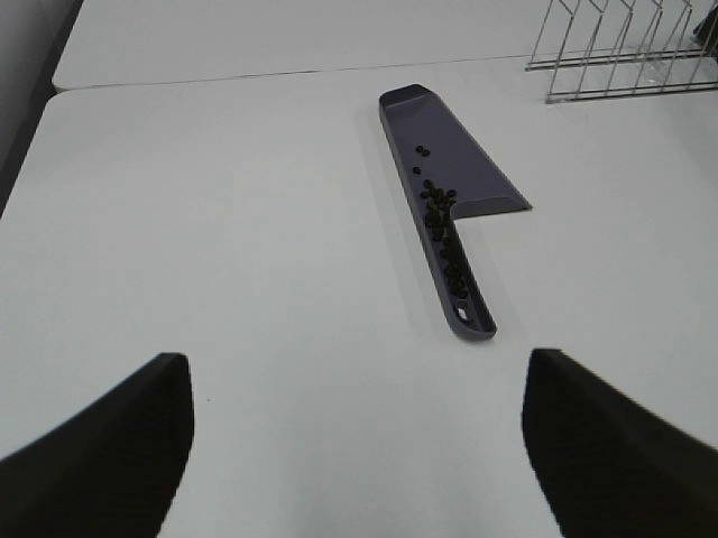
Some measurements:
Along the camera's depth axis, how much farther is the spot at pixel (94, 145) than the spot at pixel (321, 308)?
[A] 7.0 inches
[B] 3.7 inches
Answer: B
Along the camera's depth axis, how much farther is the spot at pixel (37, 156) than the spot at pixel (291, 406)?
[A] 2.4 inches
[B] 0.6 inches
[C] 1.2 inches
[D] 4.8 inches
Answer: D
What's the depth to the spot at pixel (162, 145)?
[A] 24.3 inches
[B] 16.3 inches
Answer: B
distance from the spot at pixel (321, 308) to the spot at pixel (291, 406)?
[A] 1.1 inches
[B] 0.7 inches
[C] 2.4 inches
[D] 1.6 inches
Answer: C
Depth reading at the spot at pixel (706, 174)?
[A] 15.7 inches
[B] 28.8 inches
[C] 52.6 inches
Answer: A
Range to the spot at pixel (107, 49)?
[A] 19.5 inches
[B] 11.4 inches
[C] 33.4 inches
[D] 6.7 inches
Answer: A
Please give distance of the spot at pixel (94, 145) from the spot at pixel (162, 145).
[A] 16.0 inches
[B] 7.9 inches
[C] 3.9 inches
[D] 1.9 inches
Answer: D
